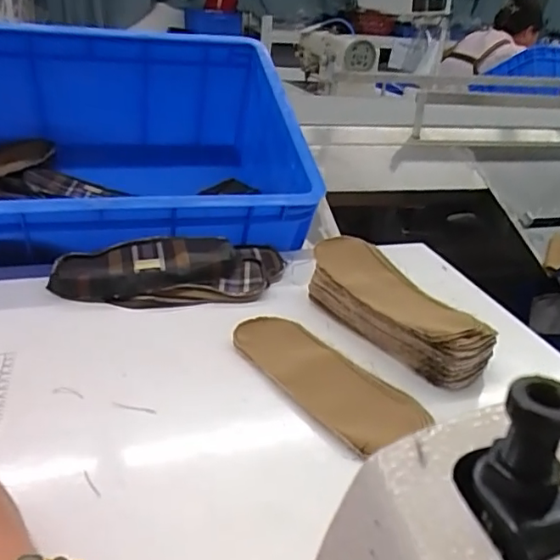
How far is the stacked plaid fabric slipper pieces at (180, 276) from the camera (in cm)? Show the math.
Edge pixels: (49, 273), (282, 272)
True size ≈ 25.0 cm
Size in the image = sqrt((282 - 49)^2 + (273 - 272)^2) = 233 px
Focal length ≈ 560 px
Distance from the camera = focal length * true size / size in the image = 560 * 25.0 / 233 = 60.1 cm
